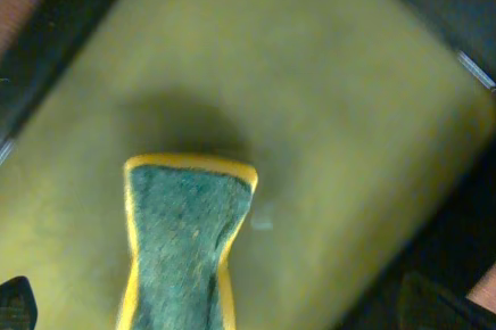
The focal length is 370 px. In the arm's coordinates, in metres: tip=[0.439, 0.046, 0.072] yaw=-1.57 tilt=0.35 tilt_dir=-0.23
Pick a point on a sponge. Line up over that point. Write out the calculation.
Sponge: at (189, 191)
Spot straight below the gripper: (206, 236)
Error right in the image ≈ -0.006 m
Error up in the image ≈ 0.018 m
Image right, in the arm's axes = (cos(yaw), sin(yaw)) = (cos(-1.57), sin(-1.57)) = (0.001, -1.000)
Image up, in the arm's axes = (-sin(yaw), cos(yaw)) = (1.000, 0.001)
Move = error right * image right + error up * image up = -0.006 * (0.001, -1.000) + 0.018 * (1.000, 0.001) = (0.018, 0.006) m
Goal = tip + move = (0.439, 0.046) + (0.018, 0.006) = (0.457, 0.052) m
Length of the move = sqrt(0.018^2 + 0.006^2) = 0.019 m
Lined up already (within 0.02 m)? 0.019 < 0.02, so yes
